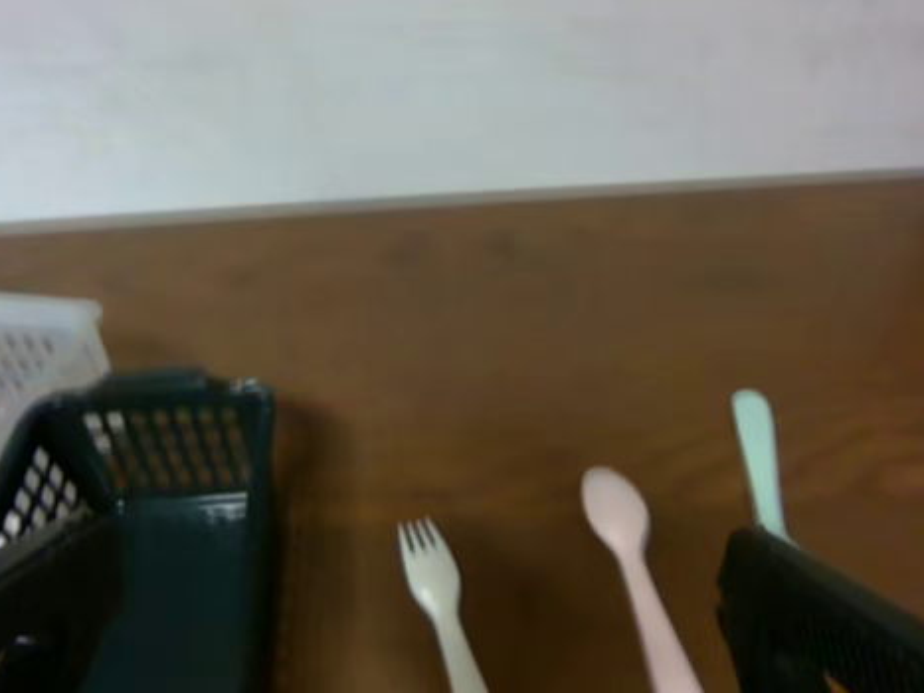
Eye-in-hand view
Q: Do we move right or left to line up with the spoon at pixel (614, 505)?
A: Going by the photo, right.
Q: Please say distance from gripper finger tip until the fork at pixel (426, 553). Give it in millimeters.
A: Distance is 257 millimeters.
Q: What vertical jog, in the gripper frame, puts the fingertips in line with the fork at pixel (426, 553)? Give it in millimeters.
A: Shift 175 millimeters down.
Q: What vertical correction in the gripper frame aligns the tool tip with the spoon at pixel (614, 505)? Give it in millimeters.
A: Go 162 millimeters down.
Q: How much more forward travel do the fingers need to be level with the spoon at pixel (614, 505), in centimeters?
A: Close to 21.2 centimeters.
